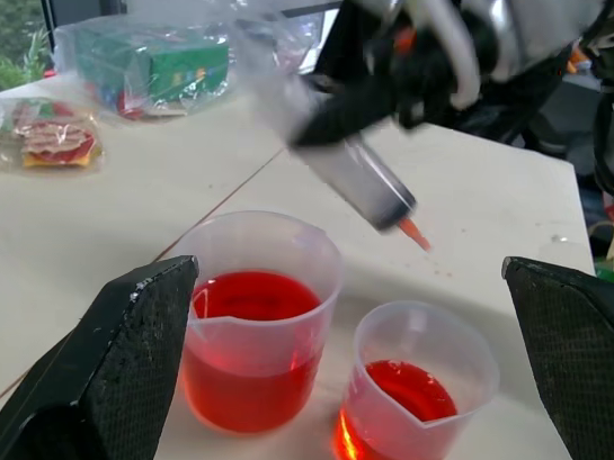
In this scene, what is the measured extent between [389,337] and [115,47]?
0.492 m

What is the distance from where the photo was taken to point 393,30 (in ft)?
0.756

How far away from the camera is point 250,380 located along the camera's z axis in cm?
23.7

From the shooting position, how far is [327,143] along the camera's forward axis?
0.235 meters

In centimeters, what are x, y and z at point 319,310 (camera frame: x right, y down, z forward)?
(0.7, 4.1, 22.5)

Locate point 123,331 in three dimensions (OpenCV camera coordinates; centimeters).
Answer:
(-2.7, 1.5, 6.5)

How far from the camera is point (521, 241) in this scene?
47.8 centimetres

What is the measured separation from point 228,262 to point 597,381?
23.8 cm

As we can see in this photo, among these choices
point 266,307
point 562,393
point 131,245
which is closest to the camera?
point 562,393

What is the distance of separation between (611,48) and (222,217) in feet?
0.850

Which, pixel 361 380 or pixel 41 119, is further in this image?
pixel 41 119

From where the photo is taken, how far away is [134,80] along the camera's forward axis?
1.778 ft

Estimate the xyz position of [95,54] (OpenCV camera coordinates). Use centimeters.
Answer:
(-26.5, -22.1, 55.6)

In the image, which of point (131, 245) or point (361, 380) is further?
point (131, 245)

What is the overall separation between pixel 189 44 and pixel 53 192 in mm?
292

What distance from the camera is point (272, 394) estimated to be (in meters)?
0.248

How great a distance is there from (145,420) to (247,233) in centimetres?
21.1

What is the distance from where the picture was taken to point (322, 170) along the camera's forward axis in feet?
0.879

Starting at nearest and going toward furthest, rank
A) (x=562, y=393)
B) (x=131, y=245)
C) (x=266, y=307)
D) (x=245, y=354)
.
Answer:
1. (x=562, y=393)
2. (x=245, y=354)
3. (x=266, y=307)
4. (x=131, y=245)

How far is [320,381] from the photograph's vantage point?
0.992 ft

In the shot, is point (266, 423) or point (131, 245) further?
point (131, 245)

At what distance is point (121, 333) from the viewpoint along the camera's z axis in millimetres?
64
